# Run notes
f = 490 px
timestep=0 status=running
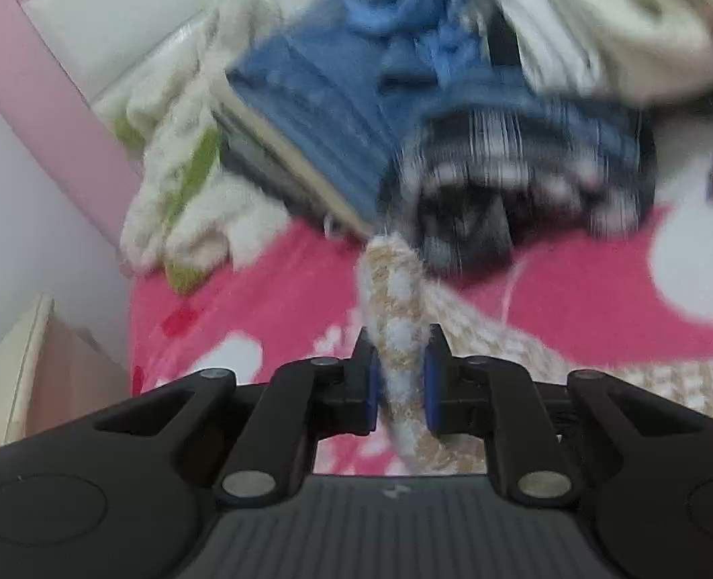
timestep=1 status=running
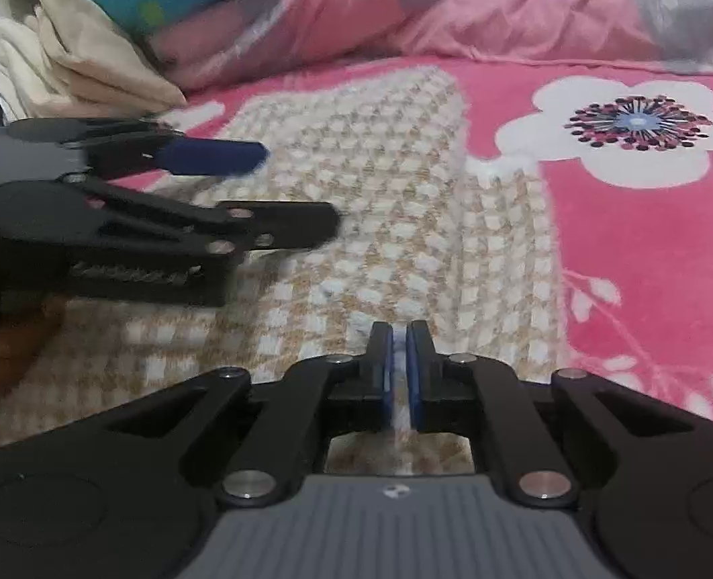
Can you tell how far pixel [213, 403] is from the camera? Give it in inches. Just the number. 3.3
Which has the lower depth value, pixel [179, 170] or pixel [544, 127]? pixel [179, 170]
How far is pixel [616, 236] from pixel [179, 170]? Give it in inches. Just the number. 9.7
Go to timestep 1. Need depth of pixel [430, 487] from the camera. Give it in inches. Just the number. 2.4
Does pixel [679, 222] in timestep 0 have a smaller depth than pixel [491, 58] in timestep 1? Yes.
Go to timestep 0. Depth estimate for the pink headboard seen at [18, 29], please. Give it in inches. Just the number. 20.9
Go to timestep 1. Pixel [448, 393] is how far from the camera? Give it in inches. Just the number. 3.7
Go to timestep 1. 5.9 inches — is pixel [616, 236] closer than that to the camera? No.
